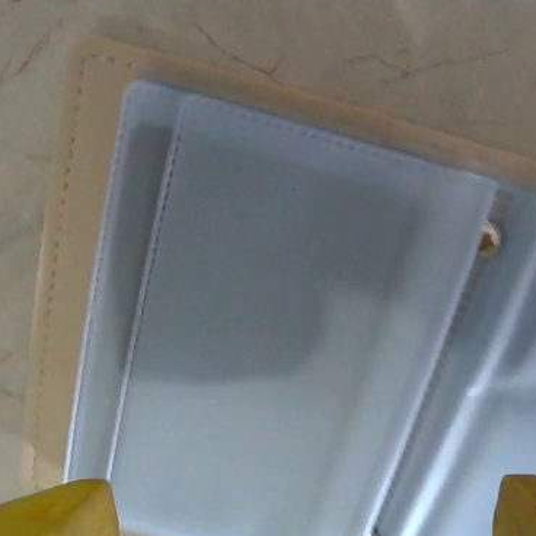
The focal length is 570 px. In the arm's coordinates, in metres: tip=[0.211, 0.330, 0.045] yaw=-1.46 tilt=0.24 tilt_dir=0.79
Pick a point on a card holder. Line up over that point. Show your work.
Card holder: at (302, 364)
Spot straight below the gripper: (320, 434)
Offset right in the picture: about -0.003 m
Offset up in the picture: about 0.015 m
Picture right, in the arm's axes = (cos(yaw), sin(yaw)) = (cos(-1.46), sin(-1.46)) = (0.111, -0.994)
Picture up, in the arm's axes = (-sin(yaw), cos(yaw)) = (0.994, 0.111)
Move = offset right * picture right + offset up * picture up = -0.003 * (0.111, -0.994) + 0.015 * (0.994, 0.111) = (0.015, 0.005) m
New position = tip + move = (0.211, 0.330) + (0.015, 0.005) = (0.226, 0.335) m
Distance to move = sqrt(0.015^2 + 0.005^2) = 0.016 m
Already lined up (within 0.02 m)? 0.016 < 0.02, so yes
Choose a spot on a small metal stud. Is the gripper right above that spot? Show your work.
Small metal stud: at (491, 238)
Spot straight below the gripper: (320, 434)
Offset right in the picture: about 0.031 m
Offset up in the picture: about 0.041 m
Picture right, in the arm's axes = (cos(yaw), sin(yaw)) = (cos(-1.46), sin(-1.46)) = (0.111, -0.994)
Picture up, in the arm's axes = (-sin(yaw), cos(yaw)) = (0.994, 0.111)
Move = offset right * picture right + offset up * picture up = 0.031 * (0.111, -0.994) + 0.041 * (0.994, 0.111) = (0.044, -0.026) m
New position = tip + move = (0.211, 0.330) + (0.044, -0.026) = (0.255, 0.304) m
Distance to move = sqrt(0.044^2 + (-0.026)^2) = 0.051 m
Lined up (within 0.02 m)? 0.051 >= 0.02, so no
